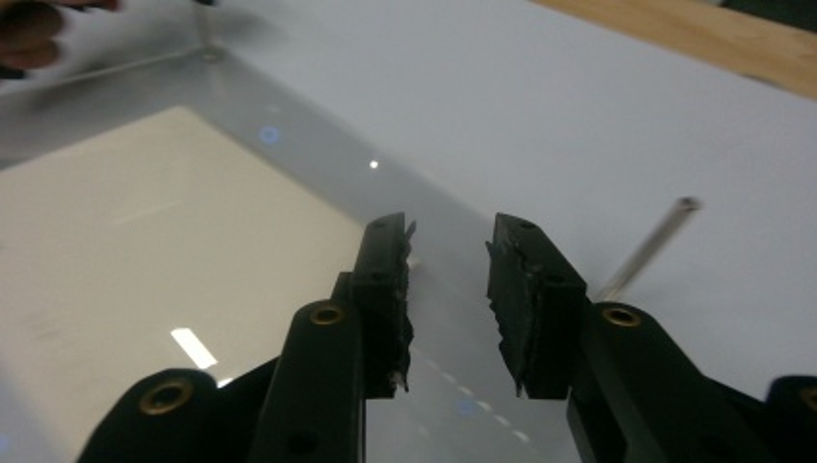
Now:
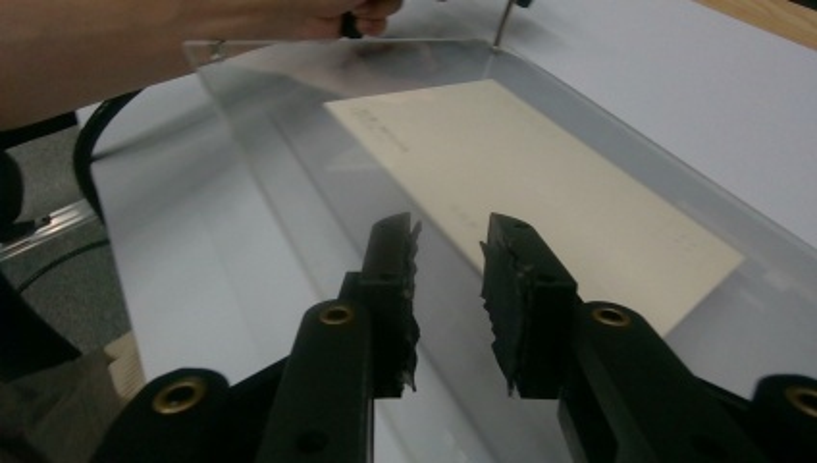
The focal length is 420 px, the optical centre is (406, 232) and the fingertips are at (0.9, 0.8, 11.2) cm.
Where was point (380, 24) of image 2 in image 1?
[44, 53]
